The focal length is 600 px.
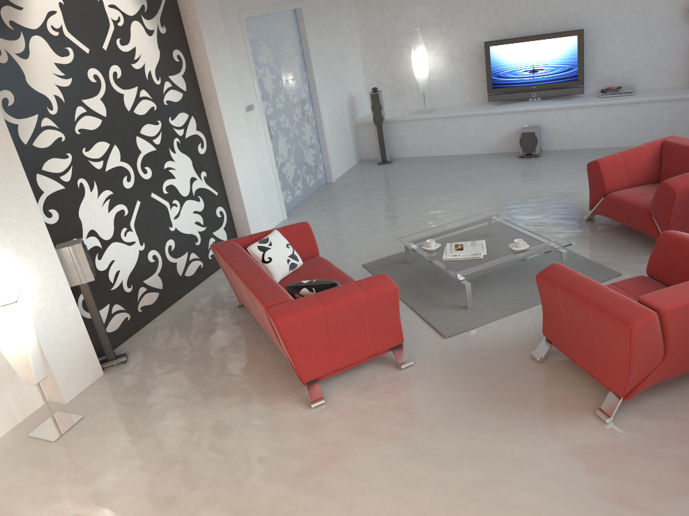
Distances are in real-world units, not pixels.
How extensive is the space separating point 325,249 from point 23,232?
10.3 ft

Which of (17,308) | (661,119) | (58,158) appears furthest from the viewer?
(661,119)

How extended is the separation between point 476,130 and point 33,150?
6.31 m

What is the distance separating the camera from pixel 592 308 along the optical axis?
135 inches

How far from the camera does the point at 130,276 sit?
5.45 m

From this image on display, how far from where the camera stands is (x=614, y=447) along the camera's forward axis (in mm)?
3304

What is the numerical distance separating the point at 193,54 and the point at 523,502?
513 cm

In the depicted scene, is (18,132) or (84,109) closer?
(18,132)

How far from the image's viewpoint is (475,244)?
5283 mm

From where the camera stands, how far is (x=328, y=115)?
885 cm

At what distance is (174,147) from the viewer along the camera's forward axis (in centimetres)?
592

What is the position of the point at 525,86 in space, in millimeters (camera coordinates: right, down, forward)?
(2661, -2523, 8755)

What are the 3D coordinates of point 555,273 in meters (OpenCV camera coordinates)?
(1.36, 0.10, 3.84)

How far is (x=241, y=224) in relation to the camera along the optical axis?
680 cm

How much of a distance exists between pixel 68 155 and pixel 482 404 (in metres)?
3.71

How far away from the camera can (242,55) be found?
689 centimetres

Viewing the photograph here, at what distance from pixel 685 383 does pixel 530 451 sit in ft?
3.72

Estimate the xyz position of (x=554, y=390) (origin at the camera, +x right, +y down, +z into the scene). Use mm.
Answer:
(1348, 848, 3827)

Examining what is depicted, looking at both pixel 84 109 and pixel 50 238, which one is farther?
pixel 84 109

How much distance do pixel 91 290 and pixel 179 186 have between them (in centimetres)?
146

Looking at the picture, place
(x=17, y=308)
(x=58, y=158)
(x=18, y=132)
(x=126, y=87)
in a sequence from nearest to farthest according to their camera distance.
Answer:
(x=17, y=308), (x=18, y=132), (x=58, y=158), (x=126, y=87)

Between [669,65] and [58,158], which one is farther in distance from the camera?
[669,65]

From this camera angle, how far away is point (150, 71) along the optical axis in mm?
5597
